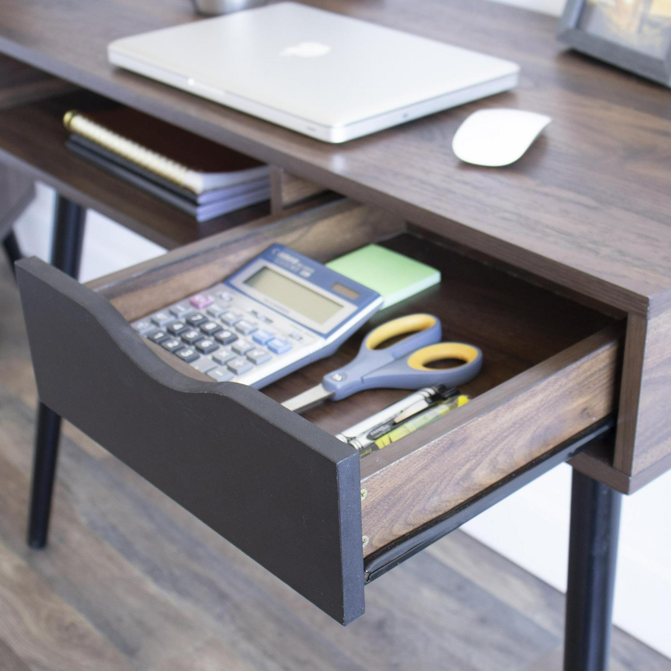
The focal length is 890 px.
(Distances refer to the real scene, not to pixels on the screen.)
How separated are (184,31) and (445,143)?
1.27ft

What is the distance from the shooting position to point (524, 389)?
0.58m

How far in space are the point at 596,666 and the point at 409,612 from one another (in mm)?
494

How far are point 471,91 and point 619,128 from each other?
14 centimetres

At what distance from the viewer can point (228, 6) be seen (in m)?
1.12

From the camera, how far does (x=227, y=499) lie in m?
0.55

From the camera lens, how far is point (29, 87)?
1.32m

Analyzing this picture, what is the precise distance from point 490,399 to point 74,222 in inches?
36.7

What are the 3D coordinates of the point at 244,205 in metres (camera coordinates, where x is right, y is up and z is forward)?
(-0.10, 0.14, 0.98)

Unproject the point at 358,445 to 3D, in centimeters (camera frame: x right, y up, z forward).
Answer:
(2, -8, 62)

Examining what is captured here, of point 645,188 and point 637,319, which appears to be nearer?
point 637,319

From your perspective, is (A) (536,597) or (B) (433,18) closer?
(B) (433,18)

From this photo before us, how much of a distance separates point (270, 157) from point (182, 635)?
0.80 m

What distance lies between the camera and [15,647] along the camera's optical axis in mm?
1285

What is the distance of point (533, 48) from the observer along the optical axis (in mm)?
1022

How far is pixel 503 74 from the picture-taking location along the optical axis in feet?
2.83

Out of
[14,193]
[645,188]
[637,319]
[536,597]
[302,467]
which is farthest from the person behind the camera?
[14,193]

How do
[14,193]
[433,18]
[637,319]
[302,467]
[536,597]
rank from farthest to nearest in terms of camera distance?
[14,193], [536,597], [433,18], [637,319], [302,467]

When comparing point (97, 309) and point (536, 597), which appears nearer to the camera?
point (97, 309)

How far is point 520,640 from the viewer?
4.18 ft

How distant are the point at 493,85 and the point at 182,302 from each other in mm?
376

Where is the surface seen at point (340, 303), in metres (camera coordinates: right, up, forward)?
(0.00, 0.03, 0.73)

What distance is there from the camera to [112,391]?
0.62 metres
